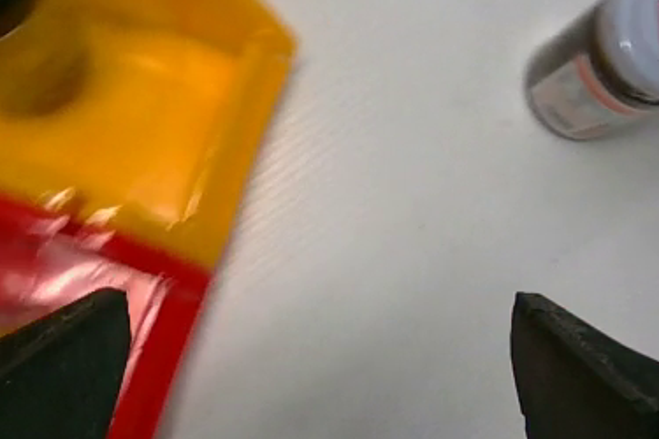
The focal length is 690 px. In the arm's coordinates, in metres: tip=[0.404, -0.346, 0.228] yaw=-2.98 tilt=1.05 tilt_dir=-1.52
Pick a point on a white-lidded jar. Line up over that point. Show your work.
White-lidded jar: pixel (658, 44)
Spot straight below the gripper: (256, 323)
Gap right in the picture: about 0.163 m
Gap up in the picture: about 0.119 m
Picture right, in the arm's axes = (cos(yaw), sin(yaw)) = (cos(-2.98), sin(-2.98)) = (-0.987, -0.161)
Picture up, in the arm's axes = (-sin(yaw), cos(yaw)) = (0.161, -0.987)
Move = gap right * picture right + gap up * picture up = 0.163 * (-0.987, -0.161) + 0.119 * (0.161, -0.987) = (-0.142, -0.144) m
New position = tip + move = (0.404, -0.346) + (-0.142, -0.144) = (0.262, -0.490) m
Distance to move = sqrt((-0.142)^2 + (-0.144)^2) = 0.202 m
Lined up before the move (within 0.02 m)? 0.202 >= 0.02, so no
